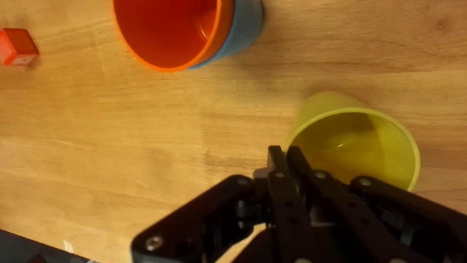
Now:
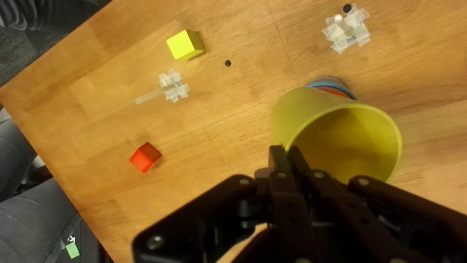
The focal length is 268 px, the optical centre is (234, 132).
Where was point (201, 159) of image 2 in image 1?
[81, 71]
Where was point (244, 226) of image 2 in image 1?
on the gripper
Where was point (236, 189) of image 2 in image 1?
on the gripper
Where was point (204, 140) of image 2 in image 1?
[87, 44]
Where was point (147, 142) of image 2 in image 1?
[25, 29]
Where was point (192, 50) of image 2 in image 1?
out of view
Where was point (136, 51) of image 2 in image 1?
out of view
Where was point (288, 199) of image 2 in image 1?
on the gripper
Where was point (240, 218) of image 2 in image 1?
on the gripper
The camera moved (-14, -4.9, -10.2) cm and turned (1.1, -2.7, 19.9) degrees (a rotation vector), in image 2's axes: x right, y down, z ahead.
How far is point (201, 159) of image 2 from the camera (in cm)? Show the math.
Match in image 1: (81, 71)
Lens distortion: small
Without the rotation = (81, 71) rotated by (-1.1, 2.7, -19.9) degrees = (87, 130)
Disparity in x = 87 - 201 = -114 px
Pixels from centre = 87 - 234 = -147 px
Depth = (focal length * move right - pixels from centre * move ahead) / disparity = (268 * (-14) - (-147) * (-10.2)) / (-114) = (-3752 - 1499.4) / (-114) = -5251.4 / (-114) = 46.1 cm
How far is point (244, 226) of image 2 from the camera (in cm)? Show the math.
Match in image 1: it moves with the camera, so can't triangulate
Estimated depth ~ 12.3 cm
